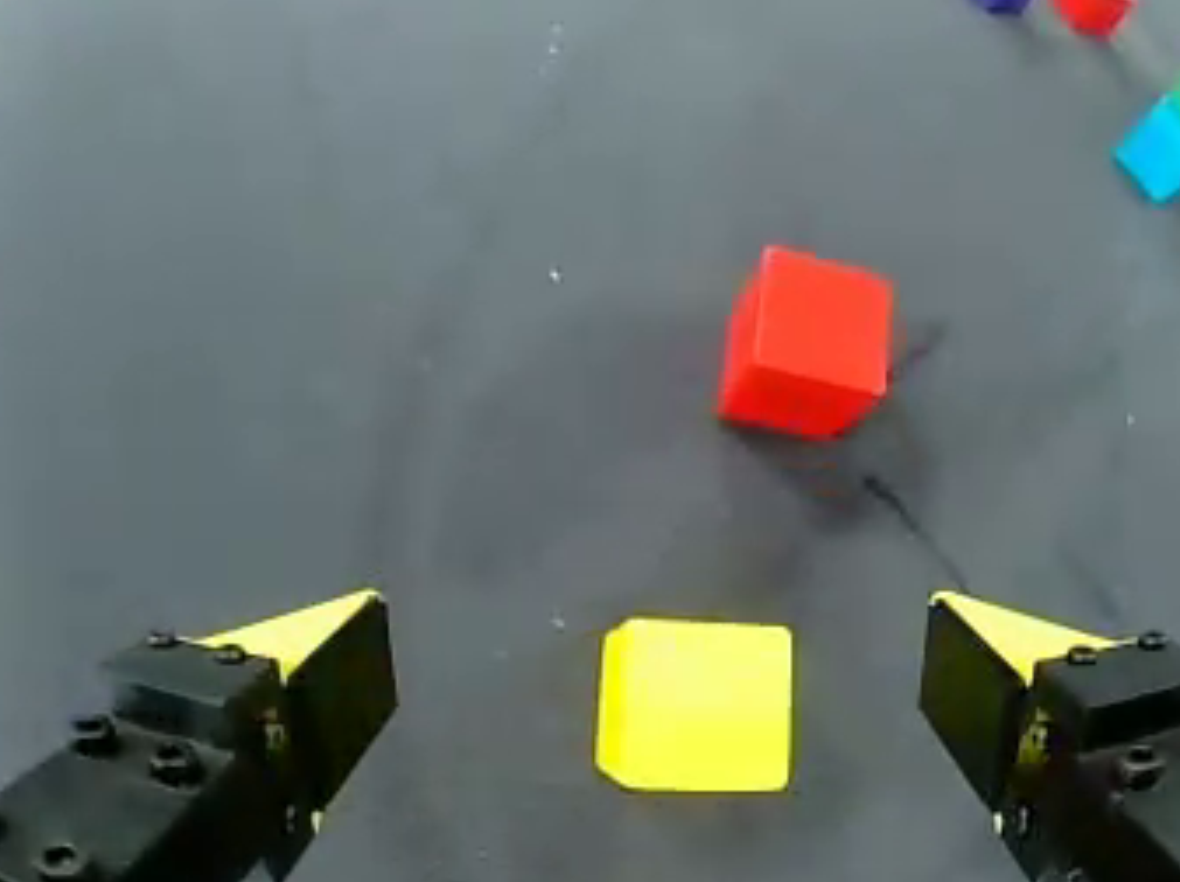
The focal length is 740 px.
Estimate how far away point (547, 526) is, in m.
0.153
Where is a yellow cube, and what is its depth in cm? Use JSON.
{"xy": [698, 694], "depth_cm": 11.4}
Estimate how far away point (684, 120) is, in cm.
21.8
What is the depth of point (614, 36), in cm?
23.0
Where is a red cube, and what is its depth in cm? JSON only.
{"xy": [807, 344], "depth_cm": 15.2}
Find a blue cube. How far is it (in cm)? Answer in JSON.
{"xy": [1164, 152], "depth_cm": 24.9}
